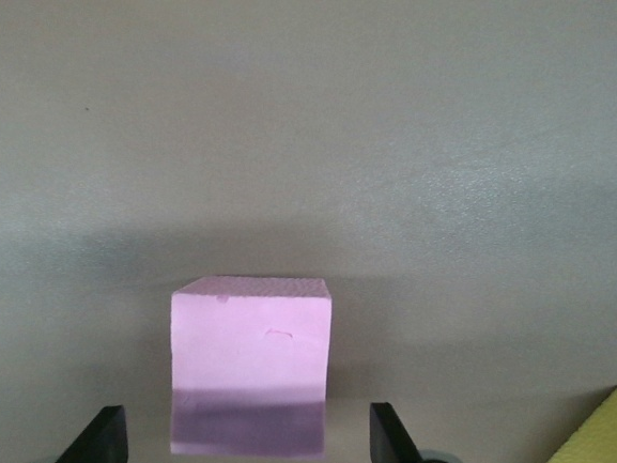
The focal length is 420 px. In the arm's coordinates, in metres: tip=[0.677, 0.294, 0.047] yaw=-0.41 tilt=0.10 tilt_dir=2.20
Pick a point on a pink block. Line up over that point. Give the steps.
Pink block: pixel (250, 353)
Spot straight below the gripper: (249, 408)
Offset right in the picture ≈ 0.001 m
Offset up in the picture ≈ 0.025 m
Picture right, in the arm's axes = (cos(yaw), sin(yaw)) = (cos(-0.41), sin(-0.41)) = (0.917, -0.399)
Picture up, in the arm's axes = (-sin(yaw), cos(yaw)) = (0.399, 0.917)
Move = offset right · picture right + offset up · picture up = 0.001 · (0.917, -0.399) + 0.025 · (0.399, 0.917) = (0.011, 0.023) m
Goal = tip + move = (0.677, 0.294) + (0.011, 0.023) = (0.688, 0.317) m
Length of the move = √(0.011² + 0.023²) = 0.025 m
Already lined up (within 0.02 m)? 0.025 ≥ 0.02, so no
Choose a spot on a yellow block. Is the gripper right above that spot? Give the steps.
Yellow block: pixel (585, 460)
Spot straight below the gripper: (249, 408)
Offset right in the picture ≈ 0.152 m
Offset up in the picture ≈ -0.039 m
Picture right, in the arm's axes = (cos(yaw), sin(yaw)) = (cos(-0.41), sin(-0.41)) = (0.917, -0.399)
Picture up, in the arm's axes = (-sin(yaw), cos(yaw)) = (0.399, 0.917)
Move = offset right · picture right + offset up · picture up = 0.152 · (0.917, -0.399) + (-0.039) · (0.399, 0.917) = (0.124, -0.096) m
Goal = tip + move = (0.677, 0.294) + (0.124, -0.096) = (0.801, 0.198) m
Length of the move = √(0.124² + (-0.096)²) = 0.157 m
Lined up (within 0.02 m)? 0.157 ≥ 0.02, so no
